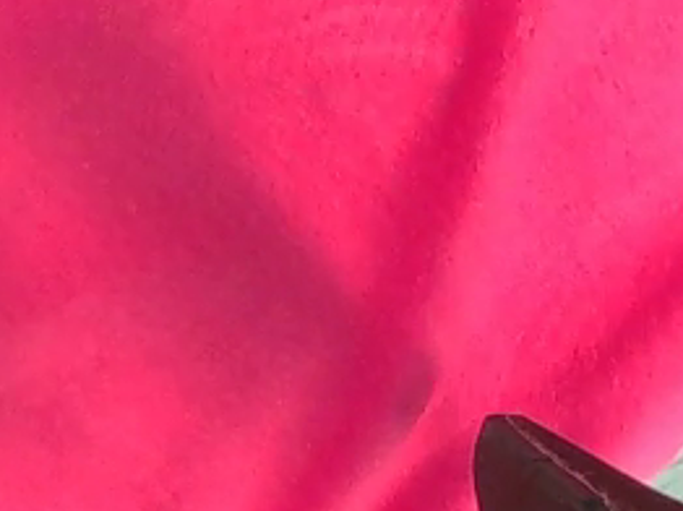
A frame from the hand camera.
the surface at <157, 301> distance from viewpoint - 0.15 metres
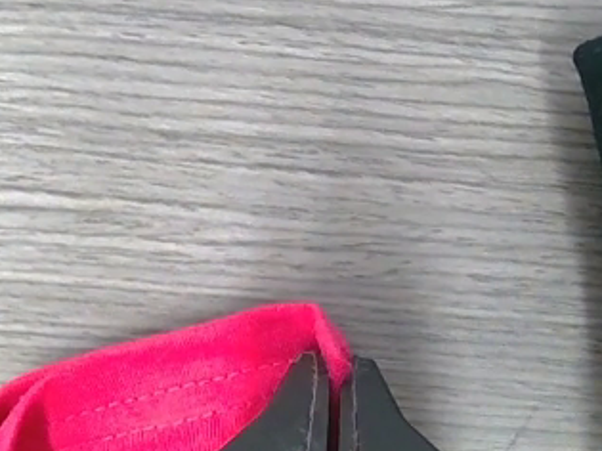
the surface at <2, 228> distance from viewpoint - 0.16 metres
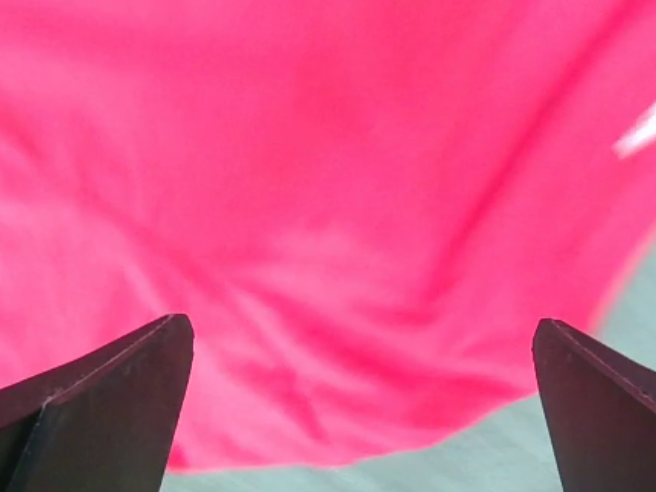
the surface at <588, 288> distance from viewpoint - 0.24 metres
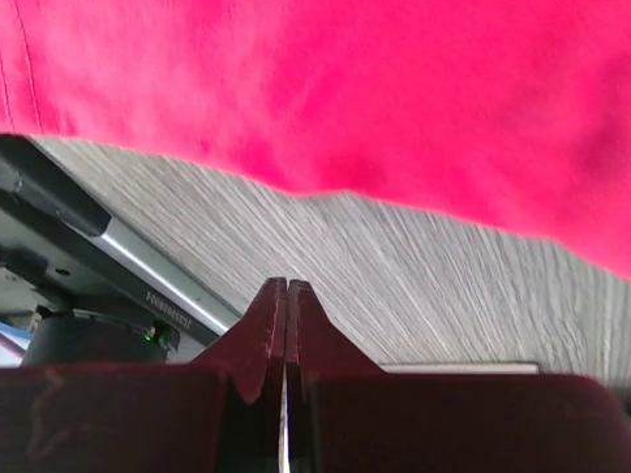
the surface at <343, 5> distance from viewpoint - 0.10 metres
